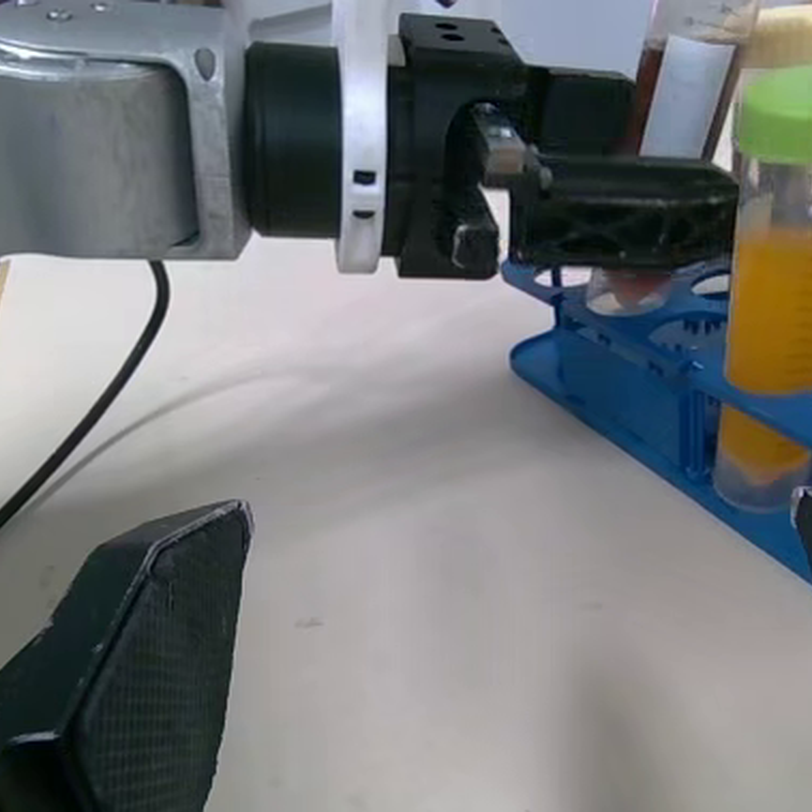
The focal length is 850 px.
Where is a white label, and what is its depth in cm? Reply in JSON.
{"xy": [695, 65], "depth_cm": 22.5}
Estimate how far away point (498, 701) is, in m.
0.205
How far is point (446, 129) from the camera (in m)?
0.204
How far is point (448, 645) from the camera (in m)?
0.222
